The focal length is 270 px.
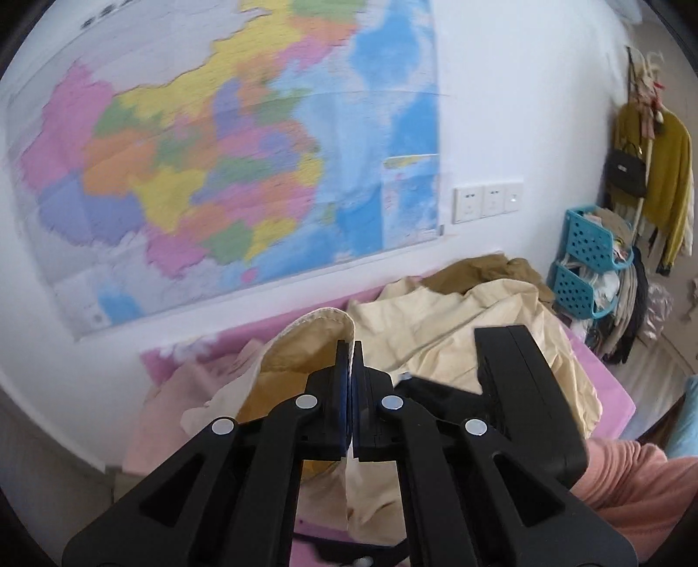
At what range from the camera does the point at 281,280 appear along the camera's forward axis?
1.596 feet

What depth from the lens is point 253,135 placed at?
33.1 centimetres

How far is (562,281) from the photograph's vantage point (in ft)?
2.593

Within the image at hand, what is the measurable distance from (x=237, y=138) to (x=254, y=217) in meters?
0.132

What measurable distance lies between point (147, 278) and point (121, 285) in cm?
6.4

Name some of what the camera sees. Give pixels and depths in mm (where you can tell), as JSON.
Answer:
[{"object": "coloured wall map", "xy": [244, 148], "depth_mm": 337}, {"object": "large cream garment", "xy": [471, 323]}, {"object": "pink flowered bed", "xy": [611, 393]}, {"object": "pink garment", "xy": [152, 418]}]

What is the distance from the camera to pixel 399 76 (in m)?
0.337

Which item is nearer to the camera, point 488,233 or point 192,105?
point 192,105

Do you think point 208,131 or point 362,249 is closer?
point 208,131

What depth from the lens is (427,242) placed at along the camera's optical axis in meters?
0.562

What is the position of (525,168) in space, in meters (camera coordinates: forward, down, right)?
(0.543, -0.310, 0.474)

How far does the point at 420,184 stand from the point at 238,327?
45.3cm

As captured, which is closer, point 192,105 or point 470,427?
point 470,427

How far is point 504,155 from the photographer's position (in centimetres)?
49.6

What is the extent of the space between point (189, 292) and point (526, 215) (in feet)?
2.873

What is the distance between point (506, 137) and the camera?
46.9 centimetres

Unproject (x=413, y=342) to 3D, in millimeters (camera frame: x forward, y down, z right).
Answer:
(471, 102, 122)

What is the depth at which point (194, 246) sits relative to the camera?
1.280 feet
